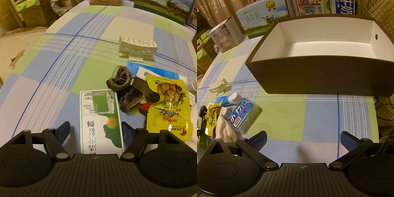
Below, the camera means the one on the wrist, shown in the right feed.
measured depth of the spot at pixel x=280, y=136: 9.5 in
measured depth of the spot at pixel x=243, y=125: 10.2 in
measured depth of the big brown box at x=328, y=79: 8.5 in
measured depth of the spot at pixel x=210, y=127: 10.5 in
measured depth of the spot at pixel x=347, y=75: 7.6 in
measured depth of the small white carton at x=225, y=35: 19.2 in
